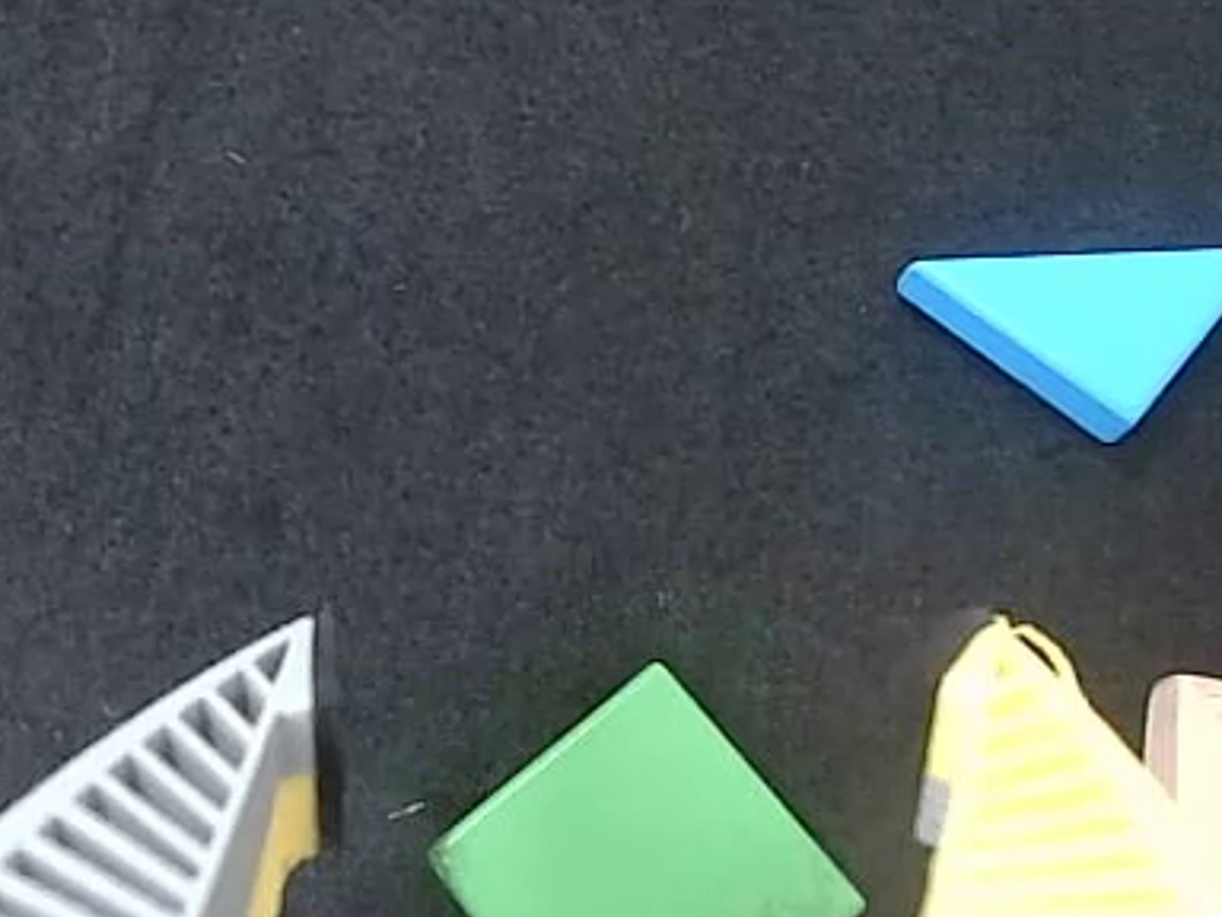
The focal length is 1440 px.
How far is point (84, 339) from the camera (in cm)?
19.6
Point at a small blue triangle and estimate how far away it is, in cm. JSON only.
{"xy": [1093, 316], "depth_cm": 18.7}
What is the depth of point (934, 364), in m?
0.19
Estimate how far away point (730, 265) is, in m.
0.20
